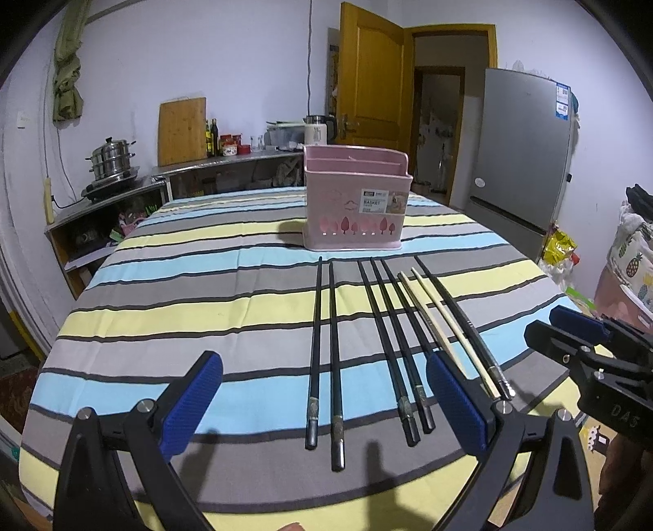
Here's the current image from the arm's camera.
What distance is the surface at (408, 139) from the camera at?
~74.8 inches.

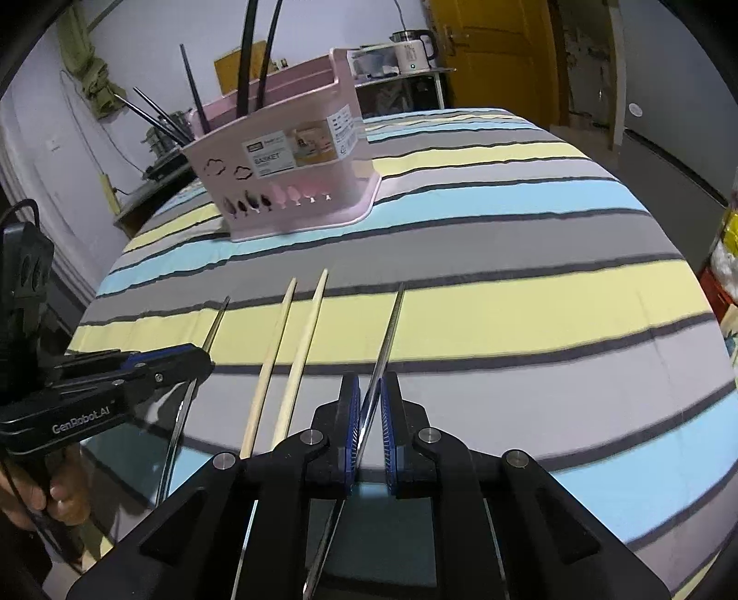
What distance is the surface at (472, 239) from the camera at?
~6.7 inches.

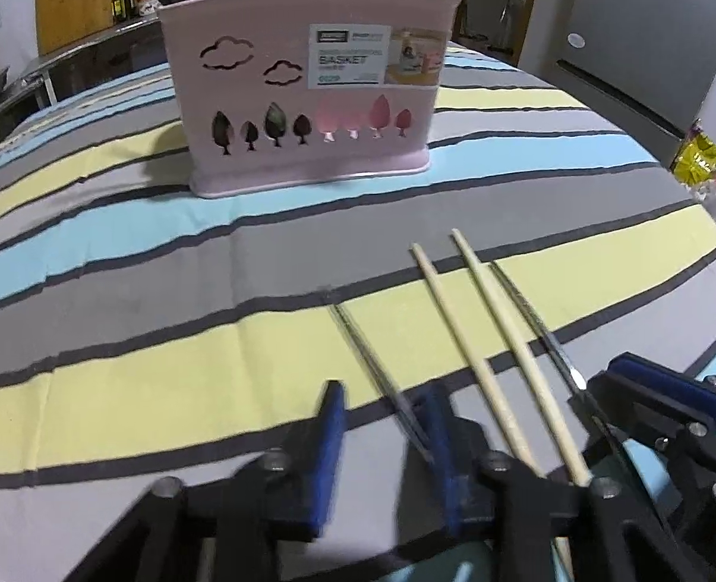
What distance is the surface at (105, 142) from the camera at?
~9.1 inches.

